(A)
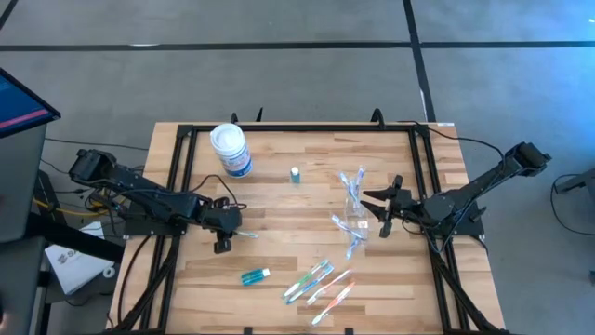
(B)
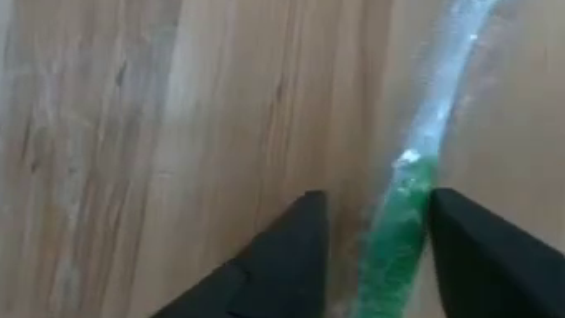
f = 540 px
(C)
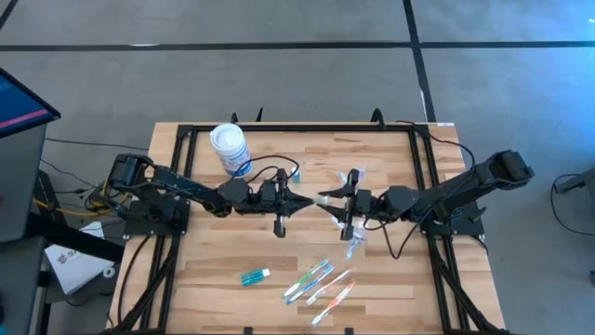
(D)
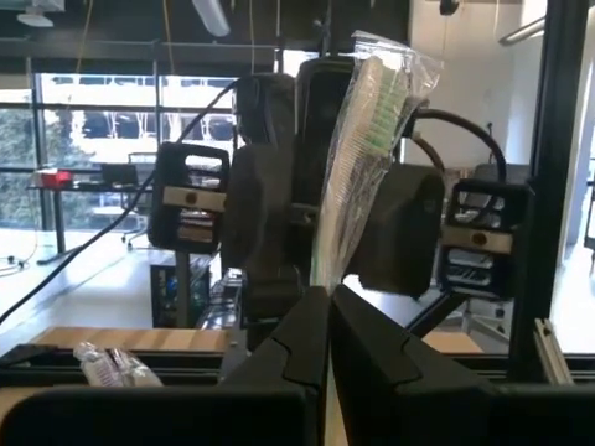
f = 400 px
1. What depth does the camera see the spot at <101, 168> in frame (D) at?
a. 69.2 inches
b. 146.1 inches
b
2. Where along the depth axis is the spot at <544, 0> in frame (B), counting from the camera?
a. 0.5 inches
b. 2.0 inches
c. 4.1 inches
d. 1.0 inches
c
